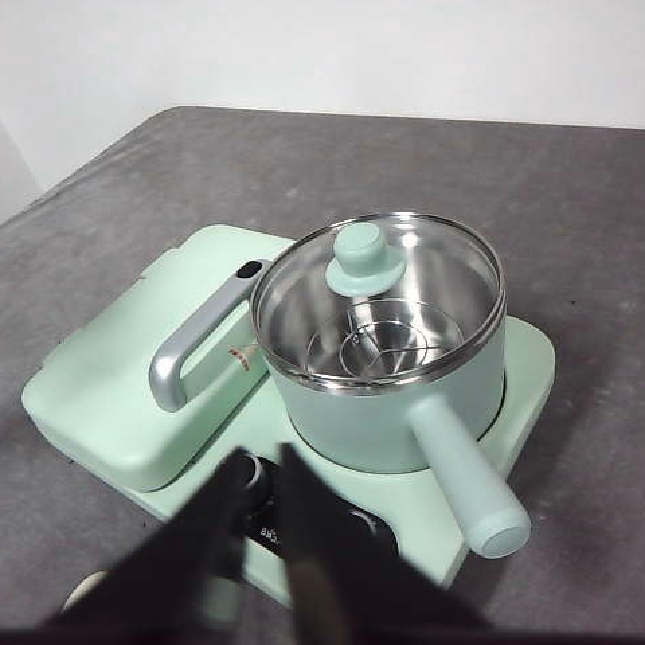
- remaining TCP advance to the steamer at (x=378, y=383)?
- about 19 cm
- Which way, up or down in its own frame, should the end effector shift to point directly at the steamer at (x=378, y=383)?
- down
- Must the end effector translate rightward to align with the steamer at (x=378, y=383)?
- yes
